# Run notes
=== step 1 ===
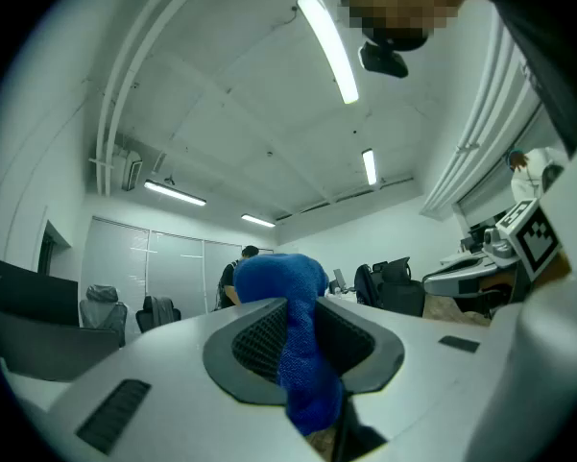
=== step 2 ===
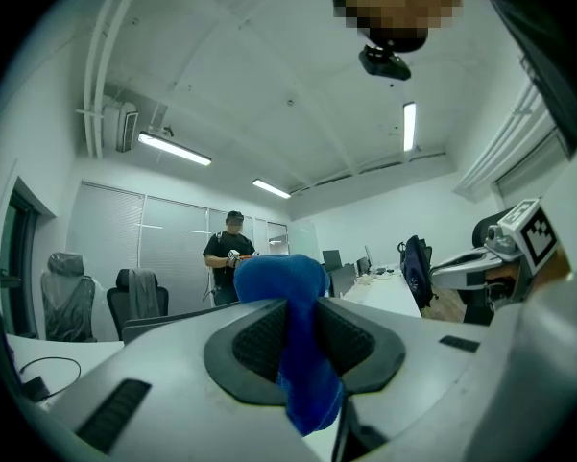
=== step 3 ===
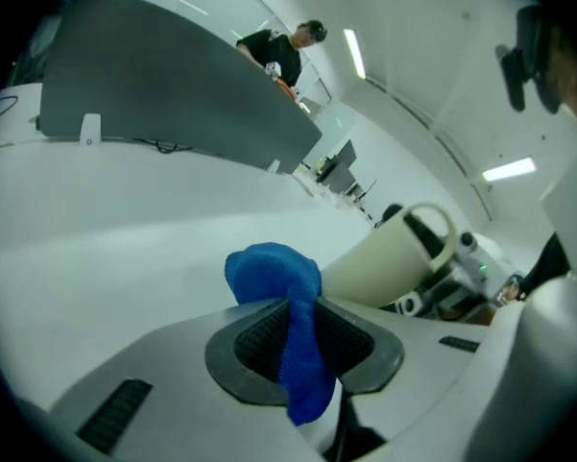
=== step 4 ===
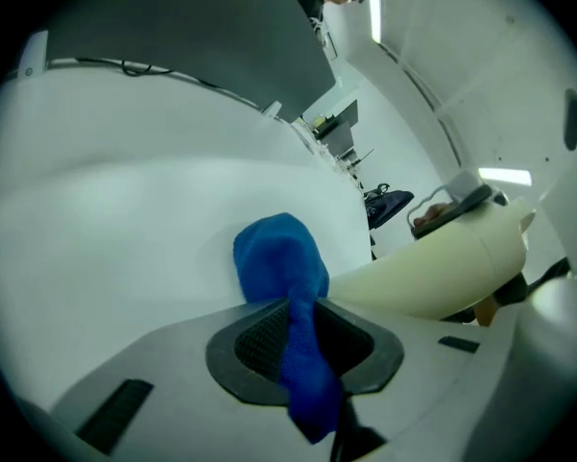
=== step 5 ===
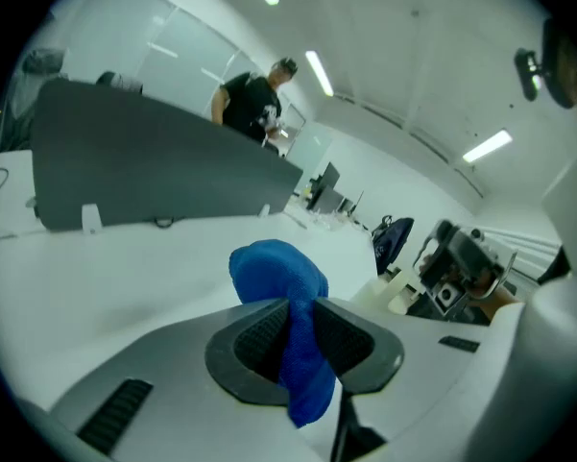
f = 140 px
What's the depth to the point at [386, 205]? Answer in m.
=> roughly 2.97 m
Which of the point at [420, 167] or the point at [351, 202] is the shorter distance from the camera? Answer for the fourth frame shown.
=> the point at [351, 202]
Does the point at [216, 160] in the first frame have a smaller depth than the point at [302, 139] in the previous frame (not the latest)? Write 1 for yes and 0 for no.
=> 0
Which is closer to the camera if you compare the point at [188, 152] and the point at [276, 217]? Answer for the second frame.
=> the point at [188, 152]
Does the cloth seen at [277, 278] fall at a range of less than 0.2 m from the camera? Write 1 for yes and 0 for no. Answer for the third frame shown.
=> 1
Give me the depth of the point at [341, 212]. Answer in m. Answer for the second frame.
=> roughly 3.80 m
